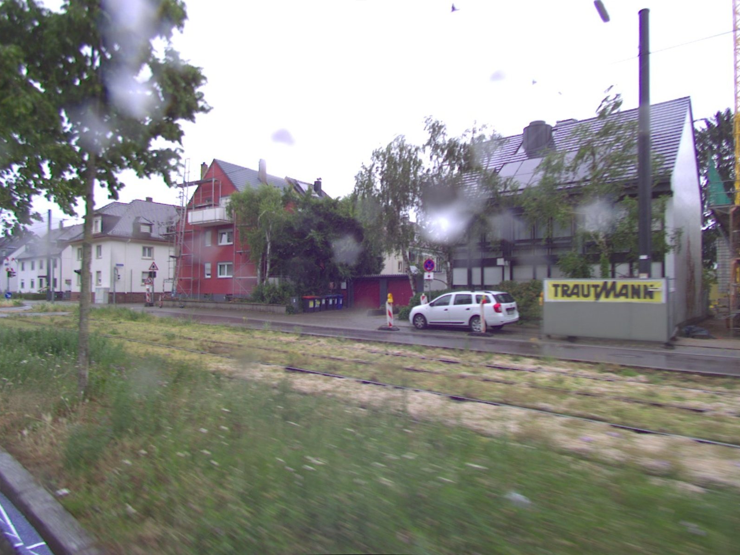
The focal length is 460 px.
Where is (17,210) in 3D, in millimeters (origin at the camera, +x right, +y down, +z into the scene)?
(-7682, -1424, 9949)

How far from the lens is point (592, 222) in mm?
18247

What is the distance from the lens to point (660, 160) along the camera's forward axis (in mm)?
17694

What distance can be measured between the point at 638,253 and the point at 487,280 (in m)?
8.91

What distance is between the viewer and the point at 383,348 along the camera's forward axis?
12.5 metres

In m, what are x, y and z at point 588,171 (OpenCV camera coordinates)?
(8.67, -4.08, 18.41)

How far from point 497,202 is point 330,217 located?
13.0 m

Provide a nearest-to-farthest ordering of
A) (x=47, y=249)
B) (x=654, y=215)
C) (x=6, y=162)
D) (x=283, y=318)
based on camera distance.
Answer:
(x=6, y=162)
(x=654, y=215)
(x=283, y=318)
(x=47, y=249)

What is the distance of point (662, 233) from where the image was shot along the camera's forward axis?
802 inches

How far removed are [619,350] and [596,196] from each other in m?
7.64

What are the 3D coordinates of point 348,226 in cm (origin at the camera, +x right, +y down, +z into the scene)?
(-154, -358, 3314)

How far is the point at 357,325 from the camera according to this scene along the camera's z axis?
21.9m

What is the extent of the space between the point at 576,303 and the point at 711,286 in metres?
23.8

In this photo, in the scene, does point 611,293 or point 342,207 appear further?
point 342,207

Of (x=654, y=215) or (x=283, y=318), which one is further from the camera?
(x=283, y=318)

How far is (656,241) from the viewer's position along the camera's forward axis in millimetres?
17026

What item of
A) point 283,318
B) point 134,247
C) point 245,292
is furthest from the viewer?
point 134,247

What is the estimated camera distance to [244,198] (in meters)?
34.1

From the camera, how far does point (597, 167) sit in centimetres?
1788

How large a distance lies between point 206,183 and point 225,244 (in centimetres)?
527

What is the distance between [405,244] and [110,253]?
122 ft

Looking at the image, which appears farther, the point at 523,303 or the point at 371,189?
the point at 371,189

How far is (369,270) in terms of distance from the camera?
37.3m
